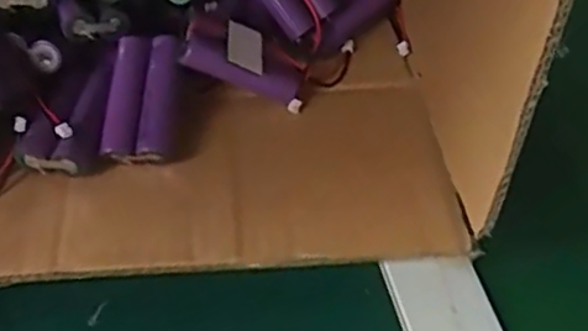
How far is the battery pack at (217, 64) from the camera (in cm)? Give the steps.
Edge pixels: (186, 36), (303, 85)
Real size ≈ 6.7 cm
Apparent size = √((303 − 186)² + (85 − 36)²) = 127 px
Focal length ≈ 730 px
Depth = focal length × real size / apparent size = 730 × 6.7 / 127 = 38.5 cm
